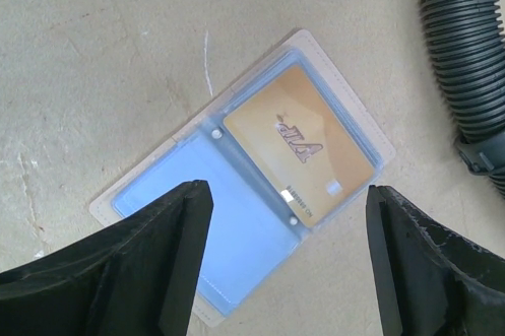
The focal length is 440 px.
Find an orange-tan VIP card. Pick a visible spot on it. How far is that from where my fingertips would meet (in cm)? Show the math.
Where the fingertips would meet: pixel (287, 192), depth ≈ 14.8 cm
Orange-tan VIP card: pixel (283, 125), depth ≈ 25.7 cm
Ahead = object depth - fingertip depth = 25.7 - 14.8 = 10.9 cm
Right of the fingertips ≈ -0.8 cm
Down from the fingertips ≈ -2.1 cm
Straight-line distance = √(ahead² + right² + down²) = √(10.9² + (-0.8)² + (-2.1)²) = 11.1 cm
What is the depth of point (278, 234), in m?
0.272
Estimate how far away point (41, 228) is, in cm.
23.0
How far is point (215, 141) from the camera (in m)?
0.255
